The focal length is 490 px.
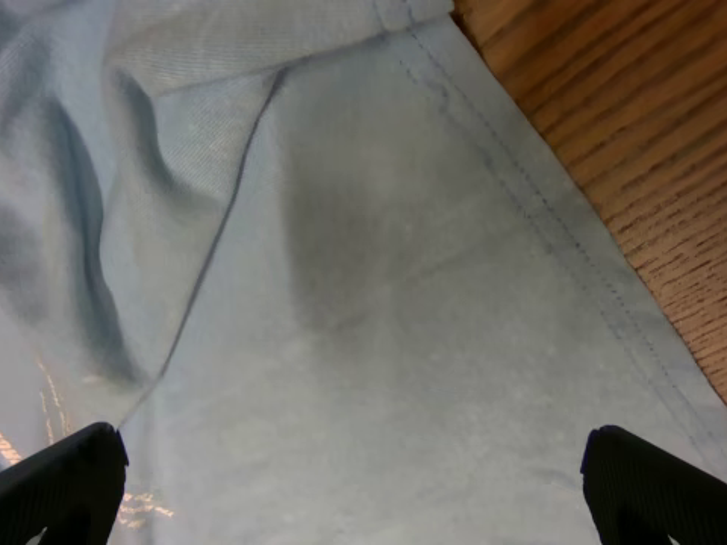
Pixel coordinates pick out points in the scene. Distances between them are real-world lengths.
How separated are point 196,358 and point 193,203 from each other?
71mm

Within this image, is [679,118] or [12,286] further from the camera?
[12,286]

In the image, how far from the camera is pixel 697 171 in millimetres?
131

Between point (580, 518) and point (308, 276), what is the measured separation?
0.501ft

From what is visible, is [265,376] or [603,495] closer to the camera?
[603,495]

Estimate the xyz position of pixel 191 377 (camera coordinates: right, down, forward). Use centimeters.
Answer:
(-7.4, 4.5, 21.0)

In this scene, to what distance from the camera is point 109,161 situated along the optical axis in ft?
0.54

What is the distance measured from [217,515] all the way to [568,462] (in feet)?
0.59

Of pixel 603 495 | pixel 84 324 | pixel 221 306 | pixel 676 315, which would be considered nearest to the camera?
pixel 603 495

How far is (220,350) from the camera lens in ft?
0.65

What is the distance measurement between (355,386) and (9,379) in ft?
0.59

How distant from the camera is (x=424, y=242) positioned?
0.16 meters

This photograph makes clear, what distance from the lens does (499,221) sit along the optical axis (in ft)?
0.49

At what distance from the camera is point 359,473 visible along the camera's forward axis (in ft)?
0.71

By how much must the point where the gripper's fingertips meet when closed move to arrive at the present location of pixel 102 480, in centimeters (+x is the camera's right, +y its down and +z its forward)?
(-4.5, 0.3, -0.8)

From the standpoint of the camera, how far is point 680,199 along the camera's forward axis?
13.5cm

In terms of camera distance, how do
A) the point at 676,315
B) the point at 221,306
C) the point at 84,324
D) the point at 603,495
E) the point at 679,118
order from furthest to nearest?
the point at 84,324 → the point at 221,306 → the point at 676,315 → the point at 679,118 → the point at 603,495

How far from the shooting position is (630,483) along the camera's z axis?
81 mm

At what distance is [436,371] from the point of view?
0.18 metres

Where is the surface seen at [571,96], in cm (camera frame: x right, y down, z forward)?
(5.4, -4.6, 12.7)

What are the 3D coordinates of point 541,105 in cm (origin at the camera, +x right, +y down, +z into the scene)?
(4.7, -4.4, 13.0)

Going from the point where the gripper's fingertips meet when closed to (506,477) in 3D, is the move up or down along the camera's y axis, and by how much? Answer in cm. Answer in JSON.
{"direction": "down", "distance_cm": 4.9}

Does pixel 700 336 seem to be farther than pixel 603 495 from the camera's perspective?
Yes

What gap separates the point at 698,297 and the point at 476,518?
13.3cm

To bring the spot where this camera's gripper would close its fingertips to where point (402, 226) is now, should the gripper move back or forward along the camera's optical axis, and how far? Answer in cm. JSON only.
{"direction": "forward", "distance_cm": 6.0}

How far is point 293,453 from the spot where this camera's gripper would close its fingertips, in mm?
138

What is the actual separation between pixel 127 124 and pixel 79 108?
0.02m
